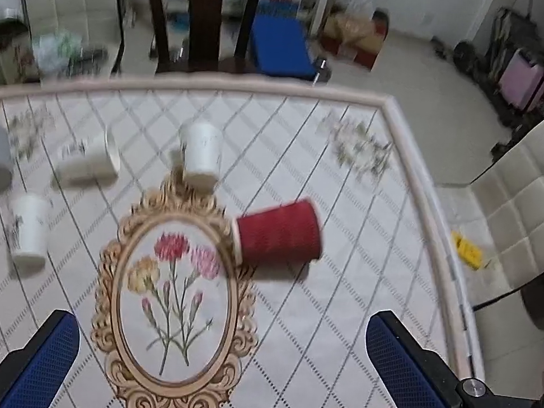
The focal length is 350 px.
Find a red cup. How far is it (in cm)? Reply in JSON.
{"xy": [280, 232], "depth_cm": 42.6}
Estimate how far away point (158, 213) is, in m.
0.51
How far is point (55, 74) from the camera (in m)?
1.10
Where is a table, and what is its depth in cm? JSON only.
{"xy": [315, 338], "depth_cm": 42.7}
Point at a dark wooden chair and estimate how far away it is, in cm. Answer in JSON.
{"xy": [207, 3], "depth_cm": 104.7}
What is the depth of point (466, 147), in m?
1.72
